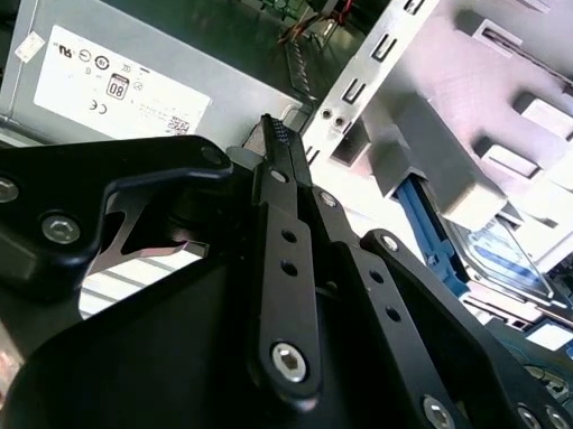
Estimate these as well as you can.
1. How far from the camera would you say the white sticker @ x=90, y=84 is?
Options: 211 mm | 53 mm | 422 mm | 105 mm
211 mm
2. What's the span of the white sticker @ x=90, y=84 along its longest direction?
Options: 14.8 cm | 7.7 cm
7.7 cm
